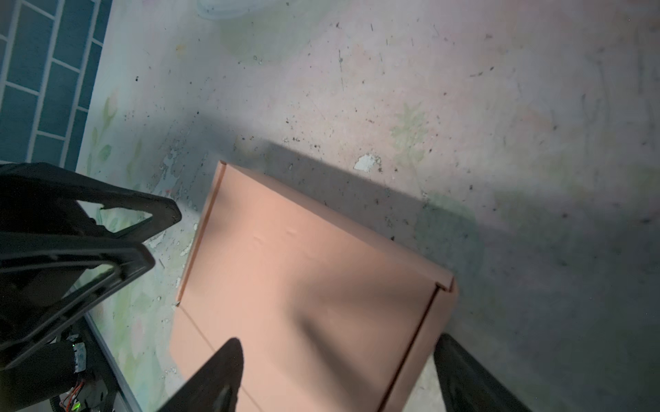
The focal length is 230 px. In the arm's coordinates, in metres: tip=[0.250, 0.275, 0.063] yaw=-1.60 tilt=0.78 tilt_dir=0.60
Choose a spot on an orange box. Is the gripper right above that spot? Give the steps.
Orange box: pixel (335, 306)
Going straight down, the gripper lands at: (340, 343)
Gap right in the picture: about -0.002 m
Gap up in the picture: about 0.014 m
Picture right, in the arm's axes = (cos(yaw), sin(yaw)) = (cos(-1.60), sin(-1.60)) = (-0.029, -1.000)
Picture up, in the arm's axes = (-sin(yaw), cos(yaw)) = (1.000, -0.029)
Move = gap right * picture right + gap up * picture up = -0.002 * (-0.029, -1.000) + 0.014 * (1.000, -0.029) = (0.014, 0.002) m
Target = tip + move = (0.250, 0.275) + (0.014, 0.002) = (0.264, 0.277) m
Distance to move = sqrt(0.014^2 + 0.002^2) = 0.014 m
Lined up (within 0.02 m)? 0.014 < 0.02, so yes
